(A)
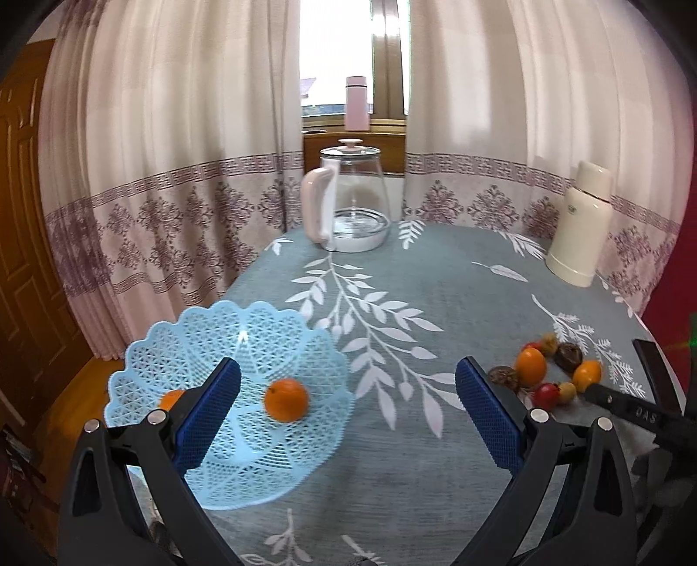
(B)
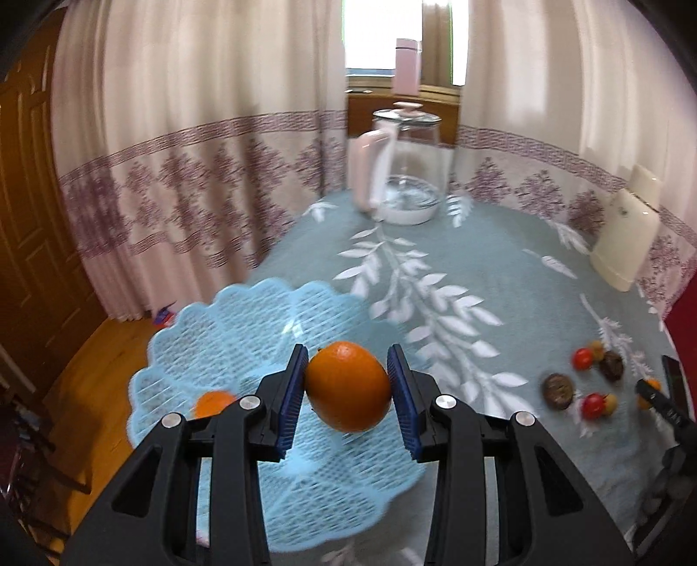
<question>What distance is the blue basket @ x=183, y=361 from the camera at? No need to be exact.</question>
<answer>19 centimeters.</answer>
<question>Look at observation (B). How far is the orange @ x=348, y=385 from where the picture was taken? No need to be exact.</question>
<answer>10 centimeters.</answer>
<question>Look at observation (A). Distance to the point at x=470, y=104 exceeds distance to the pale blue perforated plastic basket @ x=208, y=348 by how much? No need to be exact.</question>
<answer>23 centimeters.</answer>
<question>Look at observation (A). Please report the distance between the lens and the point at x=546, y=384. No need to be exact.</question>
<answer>20 centimeters.</answer>
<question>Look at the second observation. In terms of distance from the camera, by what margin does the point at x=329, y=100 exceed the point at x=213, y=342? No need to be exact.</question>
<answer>30 centimeters.</answer>
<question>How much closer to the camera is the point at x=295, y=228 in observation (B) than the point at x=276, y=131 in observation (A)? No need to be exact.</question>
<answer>16 centimeters.</answer>
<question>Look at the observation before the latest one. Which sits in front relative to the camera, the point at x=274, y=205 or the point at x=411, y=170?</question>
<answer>The point at x=411, y=170.</answer>
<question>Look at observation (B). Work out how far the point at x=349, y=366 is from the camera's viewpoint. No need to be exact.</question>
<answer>10 centimeters.</answer>
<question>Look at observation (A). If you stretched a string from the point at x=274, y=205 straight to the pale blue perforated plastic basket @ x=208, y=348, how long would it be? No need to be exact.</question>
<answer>49 centimeters.</answer>
